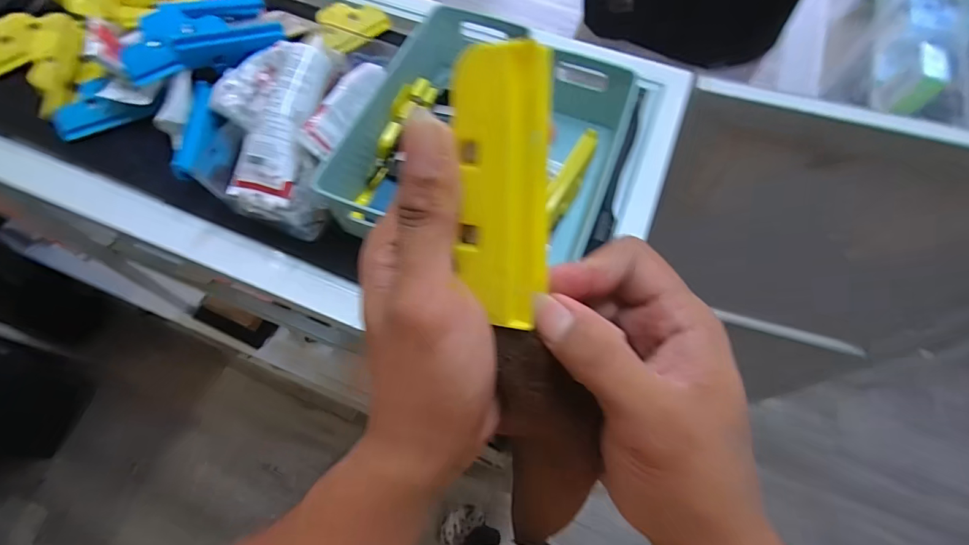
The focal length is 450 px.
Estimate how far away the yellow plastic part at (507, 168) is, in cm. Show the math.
Opposite edges: (503, 41), (503, 327)
Actual span ≈ 10.4 cm
Span in the image = 327 − 41 = 286 px
Distance from the camera = focal length × actual span ÷ span in the image = 450 × 10.4 ÷ 286 = 16.4 cm
